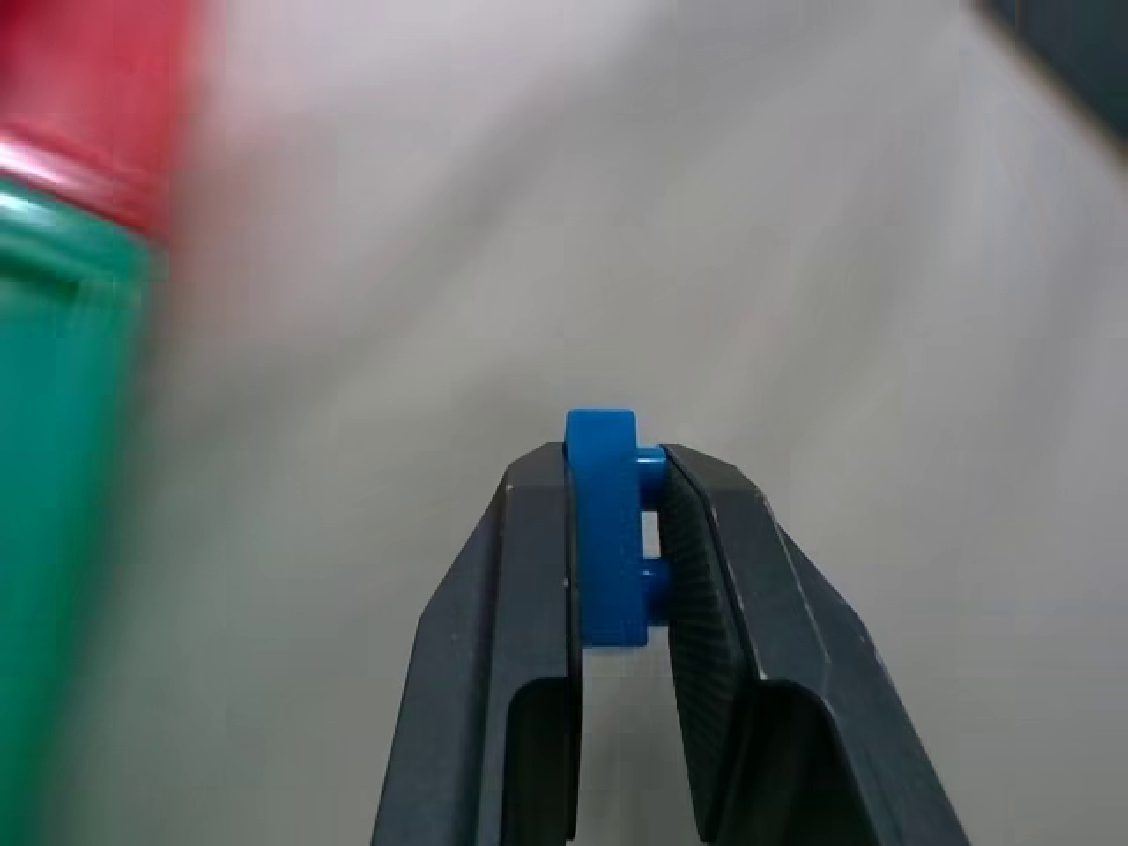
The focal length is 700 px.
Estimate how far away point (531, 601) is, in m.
0.064
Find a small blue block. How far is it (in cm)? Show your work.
Location: (607, 527)
Edges: (615, 409), (618, 647)
Span in the image = √((618 − 615)² + (647 − 409)²) = 238 px
Real span ≈ 3.1 cm
Depth = focal length × real span ÷ span in the image = 700 × 3.1 ÷ 238 = 9.1 cm
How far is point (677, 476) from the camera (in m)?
0.087
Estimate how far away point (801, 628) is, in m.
0.063
